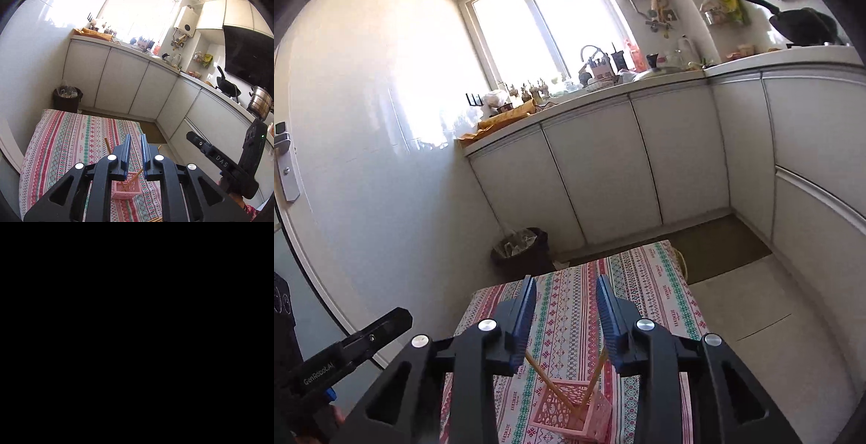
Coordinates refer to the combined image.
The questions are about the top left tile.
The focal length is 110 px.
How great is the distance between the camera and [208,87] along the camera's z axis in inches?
28.04

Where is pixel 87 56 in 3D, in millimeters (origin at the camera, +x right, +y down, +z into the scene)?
(-434, -488, 771)

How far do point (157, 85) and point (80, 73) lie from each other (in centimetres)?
79.9

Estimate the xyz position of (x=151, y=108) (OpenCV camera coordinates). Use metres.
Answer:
(0.169, -0.031, 1.272)

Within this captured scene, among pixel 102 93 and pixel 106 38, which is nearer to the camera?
pixel 106 38

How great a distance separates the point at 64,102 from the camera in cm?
67.5

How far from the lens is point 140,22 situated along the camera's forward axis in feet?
3.86

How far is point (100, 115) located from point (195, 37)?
1753mm

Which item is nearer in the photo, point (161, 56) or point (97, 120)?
point (97, 120)

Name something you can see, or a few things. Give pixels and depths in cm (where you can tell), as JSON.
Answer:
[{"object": "pink lattice basket", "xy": [126, 189], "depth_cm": 26.0}, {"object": "steel pot", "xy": [260, 102]}, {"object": "striped patterned cloth", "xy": [68, 137], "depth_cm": 38.6}, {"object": "dark waste bin", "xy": [67, 99], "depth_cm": 67.4}, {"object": "wok", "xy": [226, 85]}]

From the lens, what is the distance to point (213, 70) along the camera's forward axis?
113.2cm

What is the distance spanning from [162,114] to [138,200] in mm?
1093

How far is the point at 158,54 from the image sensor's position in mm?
1406

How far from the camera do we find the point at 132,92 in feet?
3.58

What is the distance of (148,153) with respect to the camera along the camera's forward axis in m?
0.09

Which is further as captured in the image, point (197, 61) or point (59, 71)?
point (197, 61)

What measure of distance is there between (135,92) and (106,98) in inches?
12.53

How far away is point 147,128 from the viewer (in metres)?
1.27
